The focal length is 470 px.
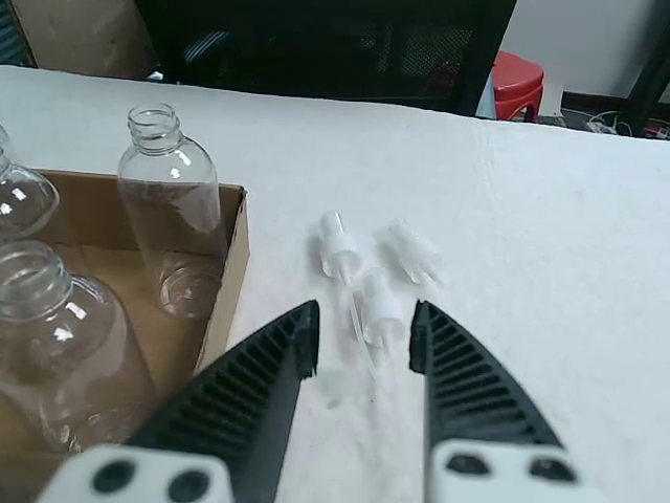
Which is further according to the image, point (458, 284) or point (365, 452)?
point (458, 284)

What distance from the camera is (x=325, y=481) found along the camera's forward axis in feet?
0.662

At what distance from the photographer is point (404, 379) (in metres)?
0.241

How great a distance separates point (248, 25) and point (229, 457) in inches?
21.34

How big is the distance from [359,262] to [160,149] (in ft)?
0.451

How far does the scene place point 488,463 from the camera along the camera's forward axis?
2.95 inches

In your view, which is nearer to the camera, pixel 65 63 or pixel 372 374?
pixel 372 374

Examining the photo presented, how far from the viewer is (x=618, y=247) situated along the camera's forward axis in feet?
1.070

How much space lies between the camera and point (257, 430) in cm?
9.0

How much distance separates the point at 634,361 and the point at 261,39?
484 mm

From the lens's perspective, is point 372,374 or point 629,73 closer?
point 372,374

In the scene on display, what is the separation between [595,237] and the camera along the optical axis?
33.3 cm

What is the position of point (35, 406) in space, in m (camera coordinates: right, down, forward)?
(-0.095, 0.052, 0.154)

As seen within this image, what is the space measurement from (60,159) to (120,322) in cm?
26.8

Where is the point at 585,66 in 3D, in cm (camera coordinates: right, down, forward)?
(102.8, -71.8, 190.4)

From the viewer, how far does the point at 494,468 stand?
0.073 meters

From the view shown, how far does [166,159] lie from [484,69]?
0.437m

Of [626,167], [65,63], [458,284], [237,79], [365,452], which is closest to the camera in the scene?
[365,452]

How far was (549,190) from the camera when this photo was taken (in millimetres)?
373

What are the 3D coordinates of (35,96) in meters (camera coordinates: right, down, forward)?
(-0.272, -0.139, 0.443)

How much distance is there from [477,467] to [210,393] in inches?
2.08

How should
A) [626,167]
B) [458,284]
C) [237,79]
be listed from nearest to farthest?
1. [458,284]
2. [626,167]
3. [237,79]

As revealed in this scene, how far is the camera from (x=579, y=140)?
0.430 metres
